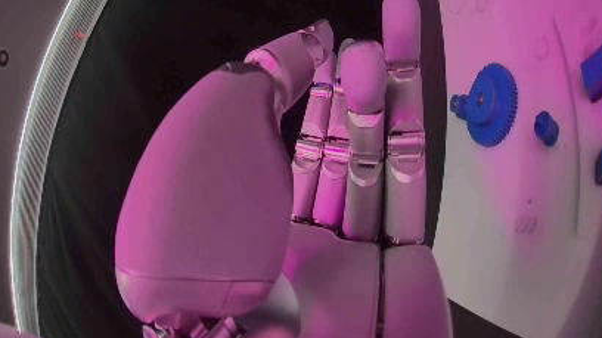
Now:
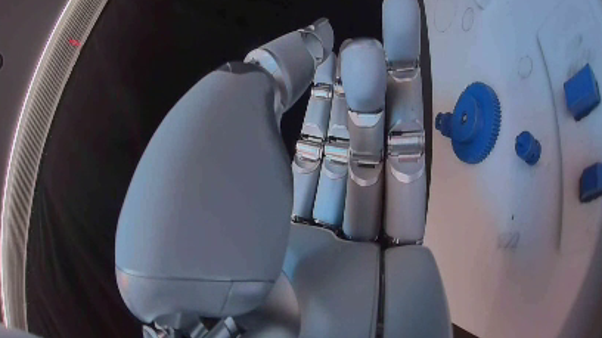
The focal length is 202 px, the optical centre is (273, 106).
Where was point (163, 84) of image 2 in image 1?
[169, 72]
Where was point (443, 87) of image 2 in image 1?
[457, 69]
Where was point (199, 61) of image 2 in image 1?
[206, 47]
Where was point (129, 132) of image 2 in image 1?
[136, 121]
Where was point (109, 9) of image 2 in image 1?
[114, 0]
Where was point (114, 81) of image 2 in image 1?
[120, 72]
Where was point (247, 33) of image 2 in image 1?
[254, 18]
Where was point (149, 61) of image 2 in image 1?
[155, 49]
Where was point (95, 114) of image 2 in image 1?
[102, 105]
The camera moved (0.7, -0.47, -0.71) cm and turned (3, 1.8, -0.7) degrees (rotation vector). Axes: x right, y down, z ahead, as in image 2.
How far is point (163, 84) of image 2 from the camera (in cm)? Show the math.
Match in image 1: (169, 72)
Lens distortion: too large to triangulate
Estimated depth ≈ 74.4 cm
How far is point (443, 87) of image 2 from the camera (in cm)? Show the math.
Match in image 1: (457, 69)
Lens distortion: too large to triangulate
Estimated depth ≈ 20.9 cm
